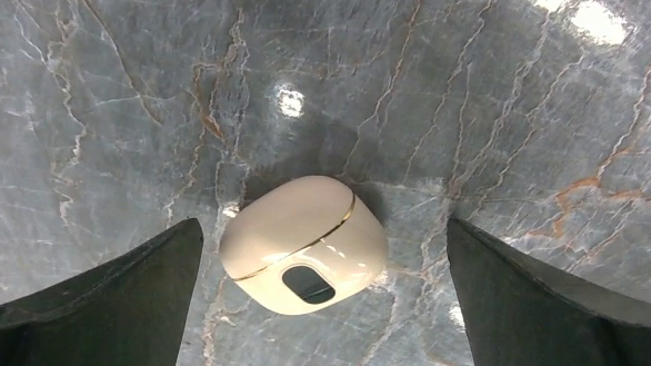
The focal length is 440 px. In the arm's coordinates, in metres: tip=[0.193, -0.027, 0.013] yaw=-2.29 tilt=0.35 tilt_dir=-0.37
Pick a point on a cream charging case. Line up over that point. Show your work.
Cream charging case: pixel (307, 245)
Where the gripper would land: (323, 228)
Offset right in the image ≈ -0.002 m
Offset up in the image ≈ 0.007 m (measured parallel to the ground, though from here the point appears below the landing spot)
Image right, in the arm's axes = (cos(yaw), sin(yaw)) = (cos(-2.29), sin(-2.29)) = (-0.659, -0.752)
Image up, in the arm's axes = (-sin(yaw), cos(yaw)) = (0.752, -0.659)
Move = offset right × image right + offset up × image up = -0.002 × (-0.659, -0.752) + 0.007 × (0.752, -0.659) = (0.007, -0.003) m
Goal = tip + move = (0.193, -0.027) + (0.007, -0.003) = (0.200, -0.030) m
Length of the move = √(0.007² + (-0.003)²) = 0.008 m
Lined up before moving (within 0.02 m)? 0.008 < 0.02, so yes
